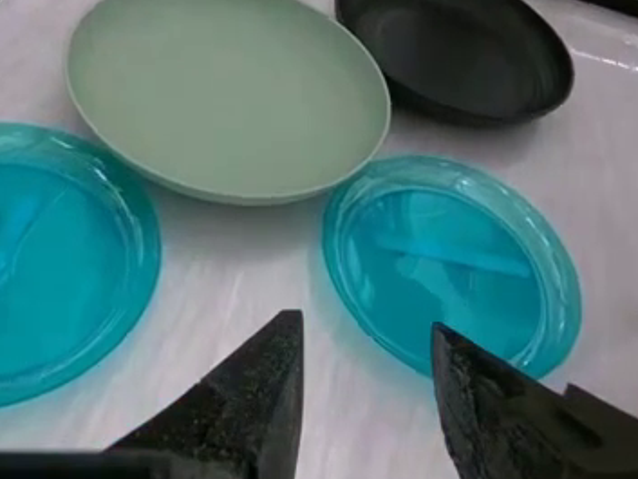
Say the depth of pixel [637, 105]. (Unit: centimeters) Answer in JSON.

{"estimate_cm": 49.7}

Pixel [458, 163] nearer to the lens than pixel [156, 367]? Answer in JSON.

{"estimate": false}

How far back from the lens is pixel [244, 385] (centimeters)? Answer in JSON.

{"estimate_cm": 7.4}

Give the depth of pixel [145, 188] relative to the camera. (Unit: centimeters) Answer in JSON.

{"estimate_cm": 32.6}

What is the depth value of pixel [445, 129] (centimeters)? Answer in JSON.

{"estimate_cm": 41.9}

